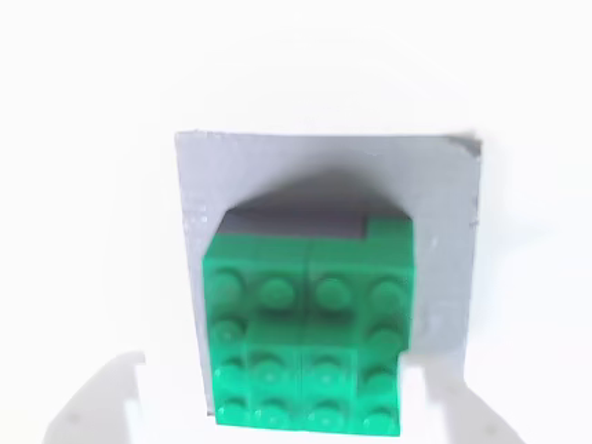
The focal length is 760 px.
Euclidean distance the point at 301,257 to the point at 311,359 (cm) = 1.7
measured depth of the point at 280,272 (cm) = 12.0
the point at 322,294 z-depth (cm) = 11.9
